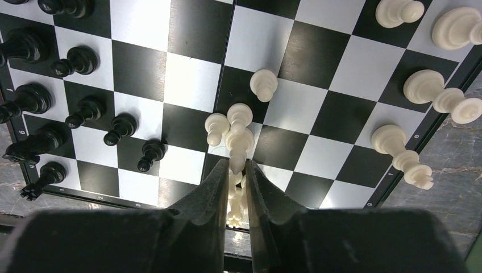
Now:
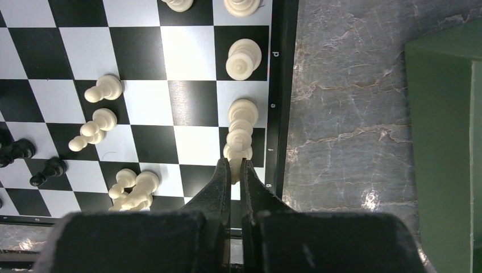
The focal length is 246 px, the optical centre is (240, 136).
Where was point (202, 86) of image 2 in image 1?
[358, 104]
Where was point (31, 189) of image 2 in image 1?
[109, 166]
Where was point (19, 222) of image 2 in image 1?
[77, 197]
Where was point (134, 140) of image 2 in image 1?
[259, 140]
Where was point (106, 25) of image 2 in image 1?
[293, 18]
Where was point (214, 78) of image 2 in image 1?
[376, 99]
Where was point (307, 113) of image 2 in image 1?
[426, 144]
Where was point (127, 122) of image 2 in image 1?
[261, 121]
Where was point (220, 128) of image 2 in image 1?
[354, 146]
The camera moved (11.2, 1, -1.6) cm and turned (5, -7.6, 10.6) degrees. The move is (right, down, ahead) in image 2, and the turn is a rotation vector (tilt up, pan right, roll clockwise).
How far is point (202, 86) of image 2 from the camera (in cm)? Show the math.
Match in image 1: (358, 104)
Lens distortion: small
With the camera's turn undone = (358, 104) rotated by (-5, 7.6, -10.6) degrees = (393, 98)
Shift in x = 393 - 202 = 191 px
Pixels from centre = 393 - 240 = 153 px
Depth = (focal length · move right - pixels from centre · move ahead) / shift = (246 · 11.2 - 153 · (-1.6)) / 191 = (2755.2 - (-244.8)) / 191 = 3000 / 191 = 15.7 cm
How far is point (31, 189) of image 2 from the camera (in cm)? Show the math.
Match in image 1: (109, 166)
Lens distortion: small
With the camera's turn undone = (109, 166) rotated by (-5, 7.6, -10.6) degrees = (155, 206)
Shift in x = 155 - 31 = 124 px
Pixels from centre = 155 - 240 = -85 px
Depth = (focal length · move right - pixels from centre · move ahead) / shift = (246 · 11.2 - (-85) · (-1.6)) / 124 = (2755.2 - 136) / 124 = 2619.2 / 124 = 21.1 cm
